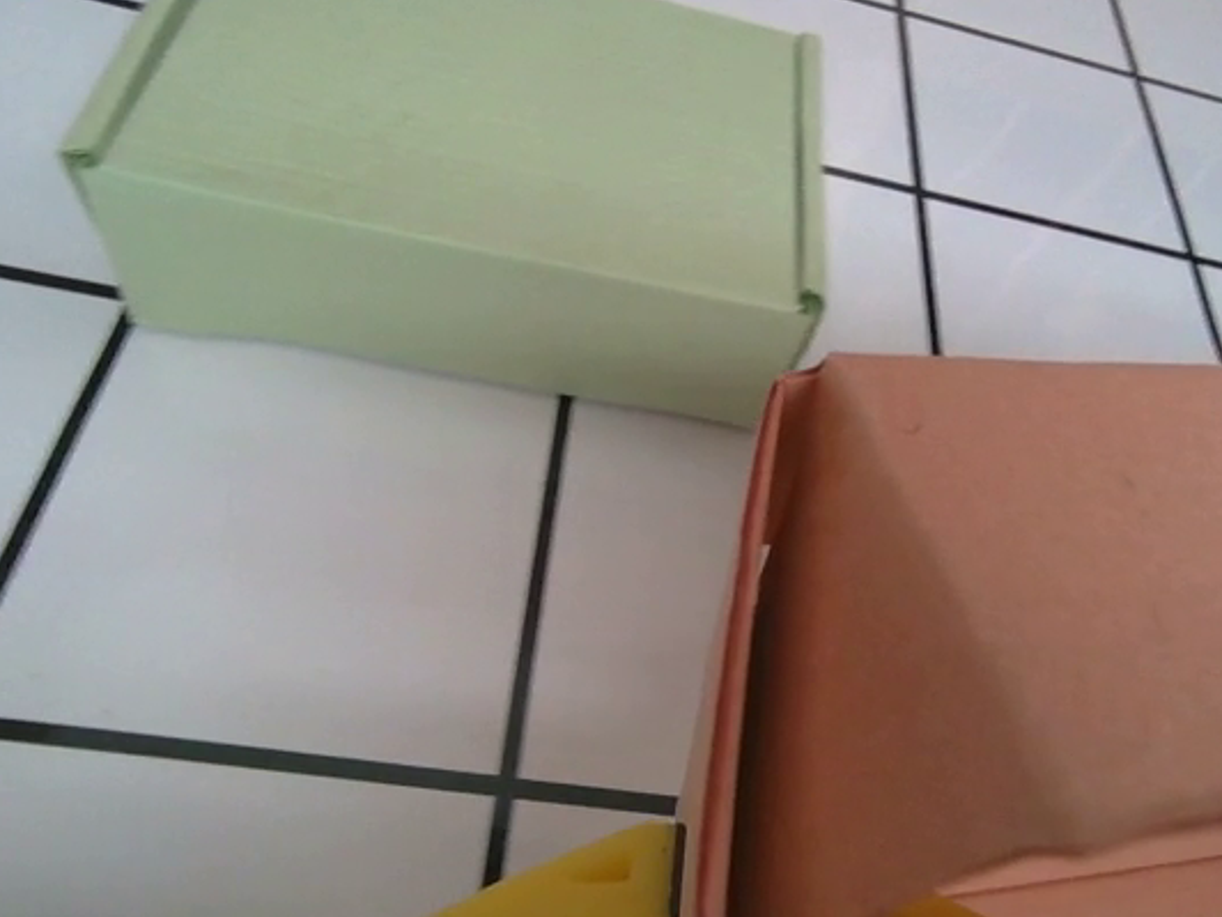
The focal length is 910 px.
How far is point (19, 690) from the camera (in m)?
0.162
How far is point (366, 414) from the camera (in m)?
0.205
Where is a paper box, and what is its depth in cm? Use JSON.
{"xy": [524, 185], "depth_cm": 19.2}
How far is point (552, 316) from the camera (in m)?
0.195
